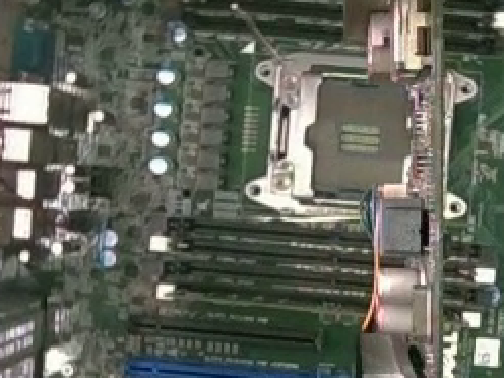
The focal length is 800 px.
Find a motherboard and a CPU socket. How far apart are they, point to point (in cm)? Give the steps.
Motherboard: at (212, 261), depth ≈ 37.4 cm
CPU socket: at (340, 122), depth ≈ 37.1 cm
Gap in the image plane ≈ 8.8 cm
Depth gap = 37.4 − 37.1 = 0.3 cm
Distance = √(gap in the image plane² + depth gap²) = √(8.8² + 0.3²) = 8.8 cm
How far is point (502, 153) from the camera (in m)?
0.37
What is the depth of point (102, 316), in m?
0.38
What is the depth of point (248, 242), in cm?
37.5
